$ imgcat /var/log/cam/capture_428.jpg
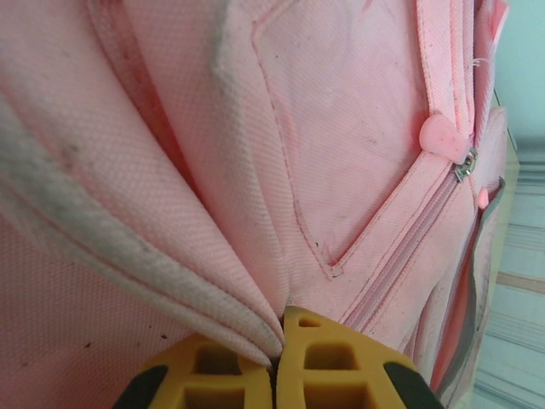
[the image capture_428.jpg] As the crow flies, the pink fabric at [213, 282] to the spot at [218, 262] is 0.4 cm.
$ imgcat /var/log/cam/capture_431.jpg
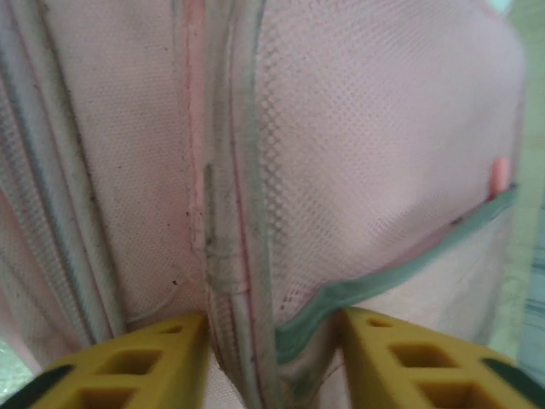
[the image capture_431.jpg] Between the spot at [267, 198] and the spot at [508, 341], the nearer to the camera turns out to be the spot at [267, 198].
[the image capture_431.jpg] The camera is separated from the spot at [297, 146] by 8.5 cm.
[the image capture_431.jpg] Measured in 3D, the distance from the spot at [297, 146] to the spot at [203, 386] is 6.3 cm.
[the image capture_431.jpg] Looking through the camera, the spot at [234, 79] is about 7.5 cm away.
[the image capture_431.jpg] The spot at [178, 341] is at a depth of 7.3 cm.
